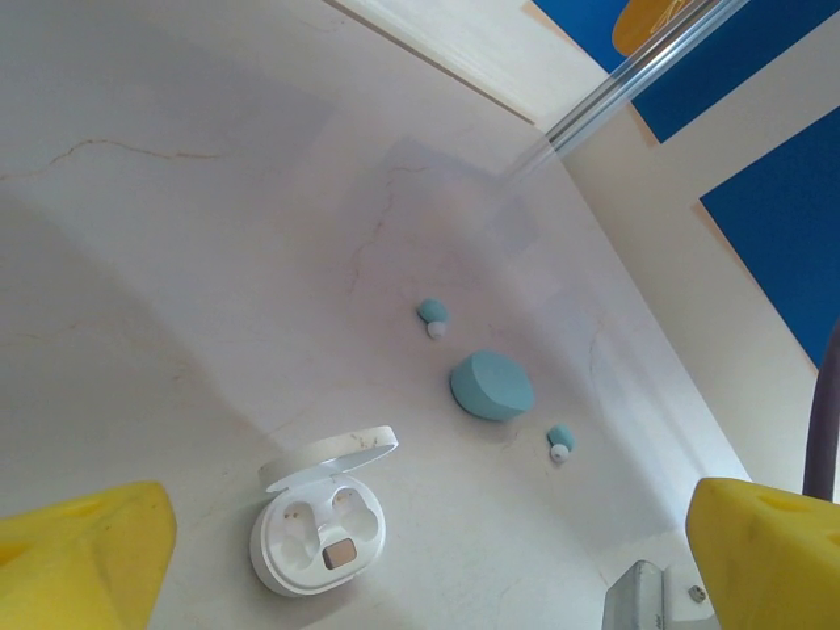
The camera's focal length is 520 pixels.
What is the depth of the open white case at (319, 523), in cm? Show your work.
Physical size ≈ 5.9 cm
Edge pixels: (310, 594), (331, 437)
Size in pixels = √((331 - 310)² + (594 - 437)²) = 158 px
Distance from the camera = focal length × physical size / size in pixels = 520 × 5.9 / 158 = 19.4 cm
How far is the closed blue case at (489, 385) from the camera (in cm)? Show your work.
Physical size ≈ 4.9 cm
Edge pixels: (473, 353), (507, 420)
Size in pixels = √((507 - 473)² + (420 - 353)²) = 75 px
Distance from the camera = focal length × physical size / size in pixels = 520 × 4.9 / 75 = 34.0 cm
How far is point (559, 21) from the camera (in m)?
0.71
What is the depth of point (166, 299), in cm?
23.2
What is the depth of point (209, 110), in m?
0.32
